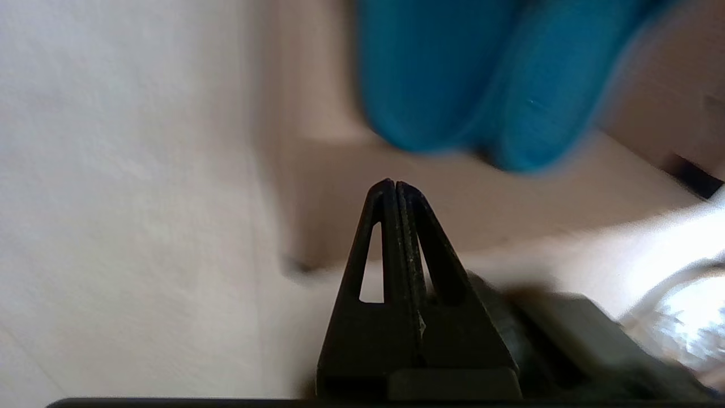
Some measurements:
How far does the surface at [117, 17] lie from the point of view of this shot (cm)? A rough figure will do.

19

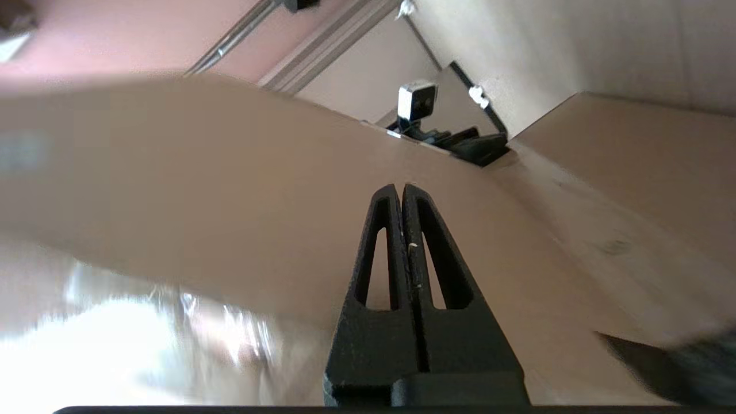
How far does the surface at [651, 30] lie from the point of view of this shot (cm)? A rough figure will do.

23

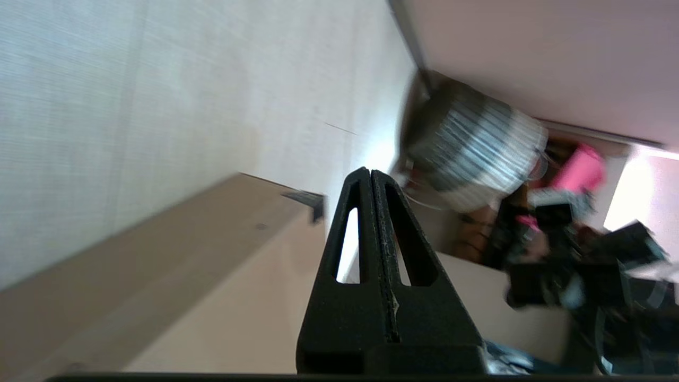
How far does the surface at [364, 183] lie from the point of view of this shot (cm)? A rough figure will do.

12

